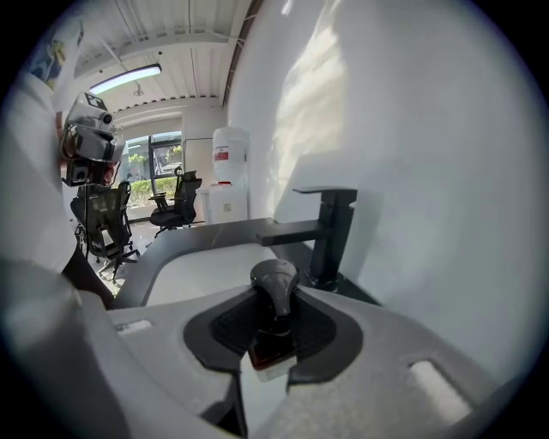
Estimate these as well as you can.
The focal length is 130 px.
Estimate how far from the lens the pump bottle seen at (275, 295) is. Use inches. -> 3.6
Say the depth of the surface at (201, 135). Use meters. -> 2.596
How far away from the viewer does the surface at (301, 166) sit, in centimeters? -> 36.0
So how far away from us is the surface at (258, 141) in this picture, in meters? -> 0.677
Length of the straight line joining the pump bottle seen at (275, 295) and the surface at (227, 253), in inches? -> 12.4
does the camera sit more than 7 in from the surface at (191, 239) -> Yep
